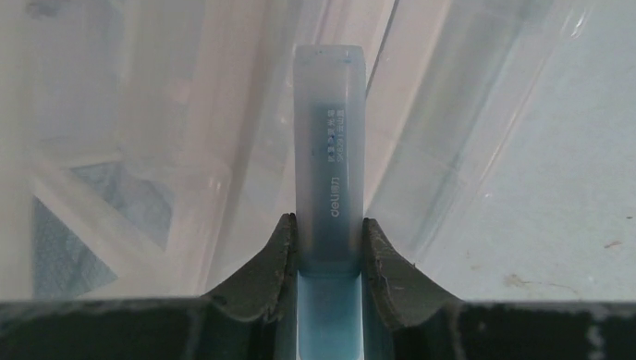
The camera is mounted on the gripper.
**Question:** Which of point (433, 182) and point (614, 49) is at the front, depth-wise?
**Answer:** That would be point (614, 49).

**Question:** Calculate the distance from point (630, 294) to point (589, 70). No need to be exact.
**Answer:** Estimated: 12 centimeters.

**Question:** what's the gap in depth from point (589, 70) to point (514, 168)
No need to be exact.
**Answer:** Roughly 3 centimeters farther from the camera.

**Question:** I'd like the distance from the camera to point (630, 294). No need to be exact.
**Answer:** The camera is 20 centimeters from point (630, 294).

**Question:** Kindly provide the distance between point (514, 168) and point (614, 49). No need to be exact.
**Answer:** It's about 7 centimeters.

**Question:** Under 11 centimeters from the camera, point (544, 21)? Write 1 for yes and 0 for no.
**Answer:** 0

**Question:** In this picture, how far from the camera is point (499, 187)? No need to be exact.
**Answer:** 22 centimeters from the camera.

